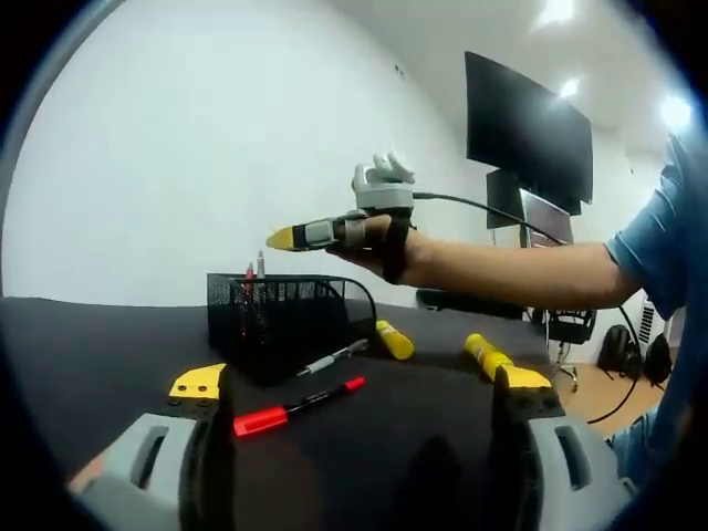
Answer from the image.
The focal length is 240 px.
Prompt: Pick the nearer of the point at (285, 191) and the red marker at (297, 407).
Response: The red marker at (297, 407) is closer to the camera.

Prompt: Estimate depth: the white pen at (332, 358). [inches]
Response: Close to 10.5 in.

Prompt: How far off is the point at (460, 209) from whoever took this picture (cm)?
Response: It's roughly 193.1 cm from the lens.

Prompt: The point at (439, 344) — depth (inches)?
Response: Around 13.6 in.

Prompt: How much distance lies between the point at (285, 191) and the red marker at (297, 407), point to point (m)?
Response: That's roughly 0.668 m.

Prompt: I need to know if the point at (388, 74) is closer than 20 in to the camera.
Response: no

